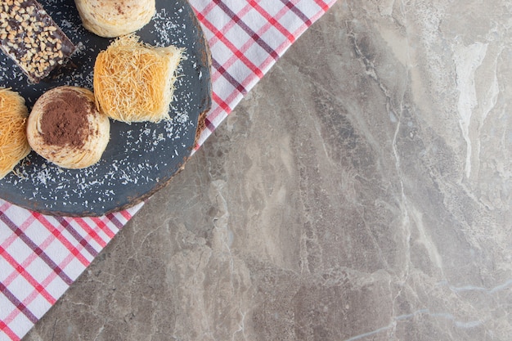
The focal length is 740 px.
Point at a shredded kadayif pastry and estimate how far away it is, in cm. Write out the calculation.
Pixel: (136, 80)
Endpoints: (101, 110), (175, 47)
Size in the image = sqrt((175 - 101)^2 + (110 - 47)^2) = 97 px
Real size: about 6.6 cm
Depth = focal length * real size / size in the image = 740 * 6.6 / 97 = 50.4 cm
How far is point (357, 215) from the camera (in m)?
0.623
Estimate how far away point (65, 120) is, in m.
0.497
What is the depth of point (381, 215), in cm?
62.5
